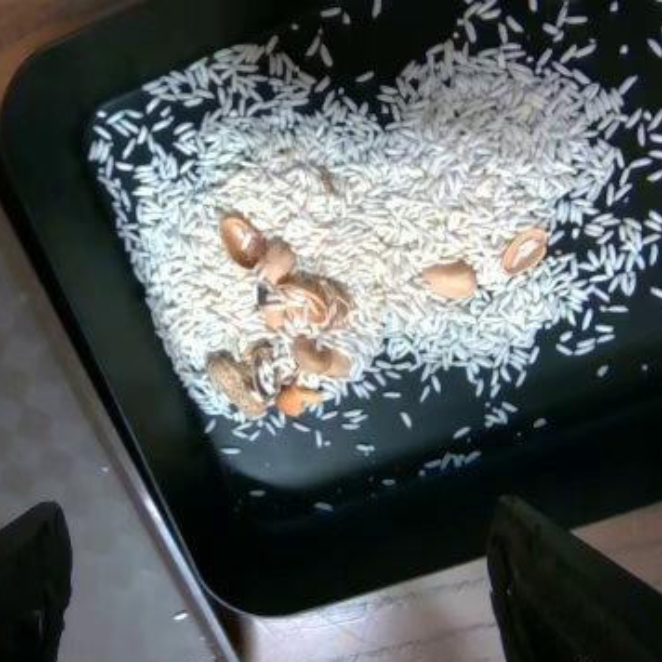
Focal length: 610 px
Question: how far sideways is the black tray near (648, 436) from the tool tip
Answer: For the black tray: 13.2 cm right.

Question: After a 20 cm push forward along its pointing axis, is the end effector still shy of the black tray? Reply YES or NO.
Answer: NO.

